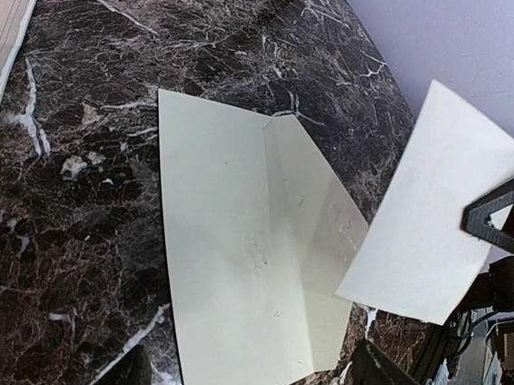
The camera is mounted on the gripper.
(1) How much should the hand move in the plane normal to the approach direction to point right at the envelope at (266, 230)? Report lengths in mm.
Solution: 12 mm right, 30 mm down
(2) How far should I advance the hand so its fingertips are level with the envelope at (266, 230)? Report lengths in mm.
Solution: about 137 mm
